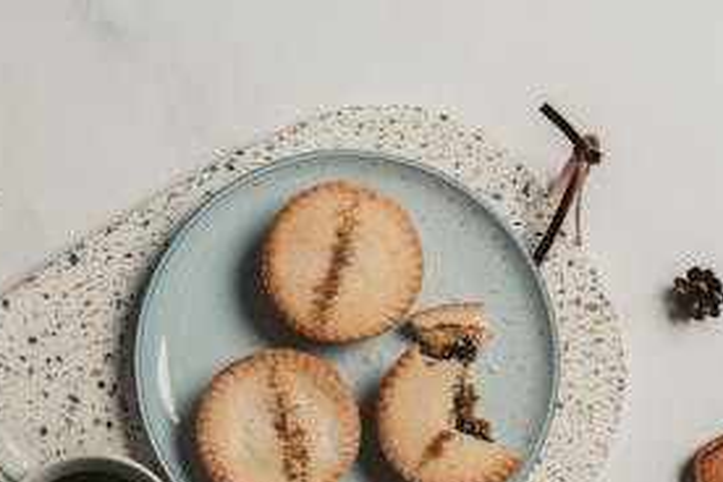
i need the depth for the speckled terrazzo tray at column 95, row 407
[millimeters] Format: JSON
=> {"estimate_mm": 896}
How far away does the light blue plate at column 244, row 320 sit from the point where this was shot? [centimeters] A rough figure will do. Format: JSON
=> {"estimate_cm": 89}
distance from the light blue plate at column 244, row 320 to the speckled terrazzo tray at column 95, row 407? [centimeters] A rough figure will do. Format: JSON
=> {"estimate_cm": 7}
